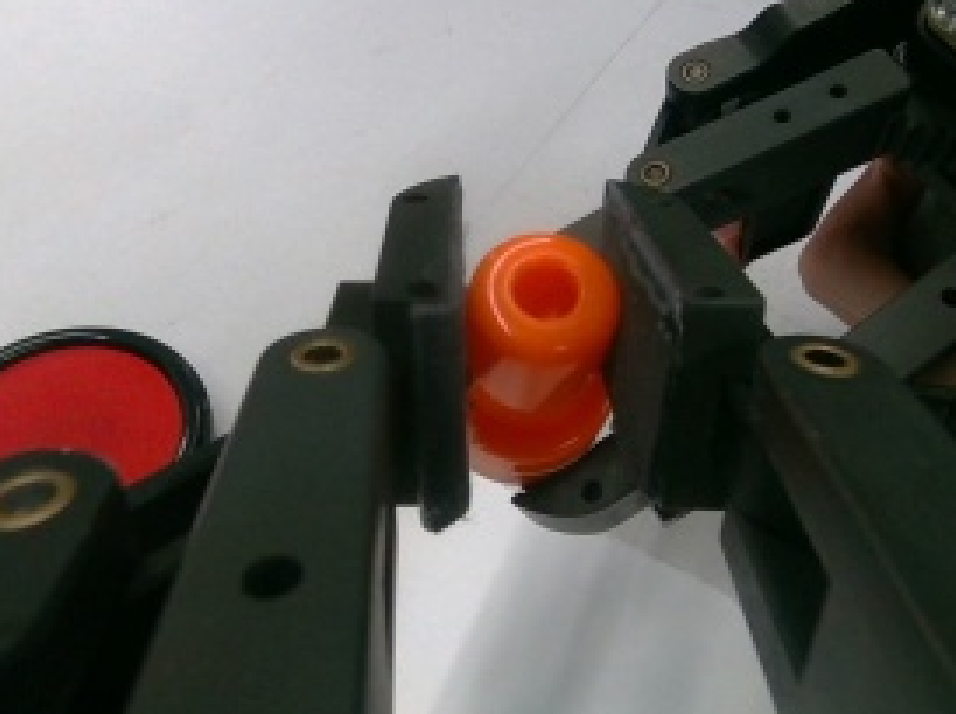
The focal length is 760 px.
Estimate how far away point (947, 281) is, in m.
0.111
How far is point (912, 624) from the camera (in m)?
0.048
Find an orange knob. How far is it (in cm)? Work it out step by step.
Location: (544, 292)
Edges: (542, 236), (542, 474)
Apparent size = 474 - 236 = 238 px
Physical size: about 3.2 cm
Depth = focal length * physical size / apparent size = 760 * 3.2 / 238 = 10.2 cm
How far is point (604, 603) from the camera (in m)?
0.188
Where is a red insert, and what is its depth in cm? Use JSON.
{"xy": [85, 397], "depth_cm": 19.1}
